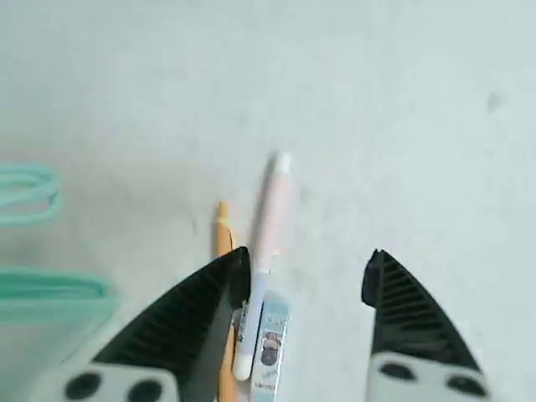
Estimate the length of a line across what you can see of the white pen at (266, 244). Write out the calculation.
Actual size: about 14.4 cm
Endpoints: (238, 380), (286, 154)
Size in the image = sqrt((286 - 238)^2 + (380 - 154)^2) = 231 px
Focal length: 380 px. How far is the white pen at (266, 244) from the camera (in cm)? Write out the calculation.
Distance from the camera = focal length * actual size / size in the image = 380 * 14.4 / 231 = 23.7 cm
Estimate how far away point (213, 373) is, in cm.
9.6
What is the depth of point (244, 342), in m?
0.22
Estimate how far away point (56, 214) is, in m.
0.24
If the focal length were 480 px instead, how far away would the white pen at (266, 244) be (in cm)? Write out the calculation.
Distance from the camera = focal length * actual size / size in the image = 480 * 14.4 / 231 = 29.9 cm
